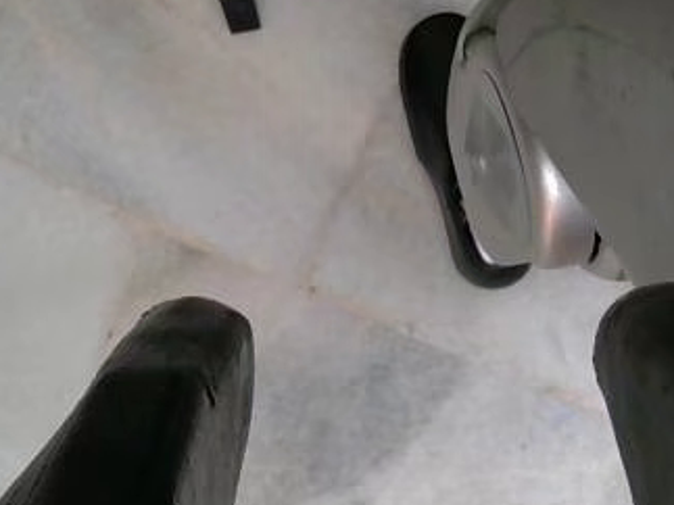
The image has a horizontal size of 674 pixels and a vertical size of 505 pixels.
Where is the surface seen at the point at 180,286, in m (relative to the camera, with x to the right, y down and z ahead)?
(-0.113, 0.024, 0.617)

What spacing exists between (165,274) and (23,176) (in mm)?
120

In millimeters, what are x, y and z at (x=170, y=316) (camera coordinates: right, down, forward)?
(-18, 7, 93)

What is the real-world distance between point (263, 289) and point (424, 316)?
11.8 centimetres

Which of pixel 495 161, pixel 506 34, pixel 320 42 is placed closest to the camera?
pixel 506 34

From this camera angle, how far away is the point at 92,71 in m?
0.60

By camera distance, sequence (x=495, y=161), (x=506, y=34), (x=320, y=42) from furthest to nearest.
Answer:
(x=320, y=42)
(x=495, y=161)
(x=506, y=34)

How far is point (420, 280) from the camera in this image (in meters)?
0.61

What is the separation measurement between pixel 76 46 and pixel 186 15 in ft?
0.26

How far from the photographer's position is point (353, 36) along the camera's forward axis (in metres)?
0.59

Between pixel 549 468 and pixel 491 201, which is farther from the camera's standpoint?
pixel 549 468

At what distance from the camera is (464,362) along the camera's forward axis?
2.027 feet

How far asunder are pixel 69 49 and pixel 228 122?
0.12 metres

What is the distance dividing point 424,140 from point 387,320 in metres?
0.13

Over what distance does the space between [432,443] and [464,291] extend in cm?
11.7

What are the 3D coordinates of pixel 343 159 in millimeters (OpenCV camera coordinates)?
(4, -66, 600)

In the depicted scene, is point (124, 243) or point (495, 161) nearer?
point (495, 161)

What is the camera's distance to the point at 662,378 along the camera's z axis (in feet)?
0.27

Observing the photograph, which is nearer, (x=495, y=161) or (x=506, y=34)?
(x=506, y=34)

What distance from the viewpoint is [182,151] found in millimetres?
603

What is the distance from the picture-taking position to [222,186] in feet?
1.99

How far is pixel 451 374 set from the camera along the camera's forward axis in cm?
61.9

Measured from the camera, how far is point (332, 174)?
60.2 cm
